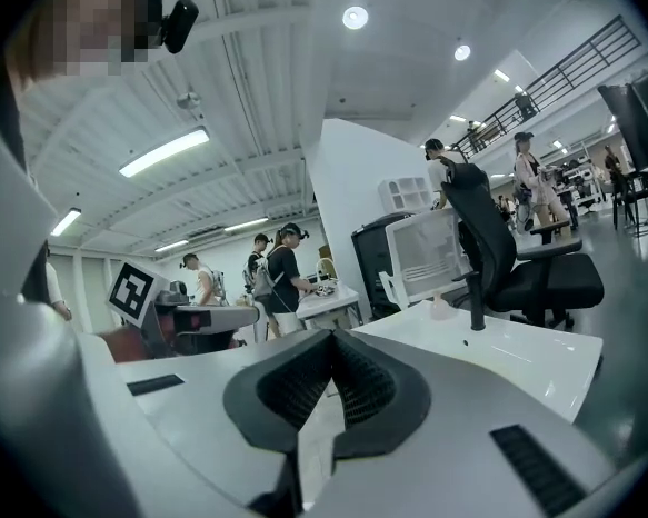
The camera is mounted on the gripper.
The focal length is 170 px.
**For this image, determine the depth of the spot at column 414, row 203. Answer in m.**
That's 2.760 m.

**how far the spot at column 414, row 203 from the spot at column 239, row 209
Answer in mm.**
Around 3990 mm, point to point.

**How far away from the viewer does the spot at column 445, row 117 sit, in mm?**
3804 mm, roughly.

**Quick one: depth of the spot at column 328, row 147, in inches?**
109.8 in, roughly.

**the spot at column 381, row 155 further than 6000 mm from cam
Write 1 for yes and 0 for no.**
0

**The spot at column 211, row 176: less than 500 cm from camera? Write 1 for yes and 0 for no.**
1

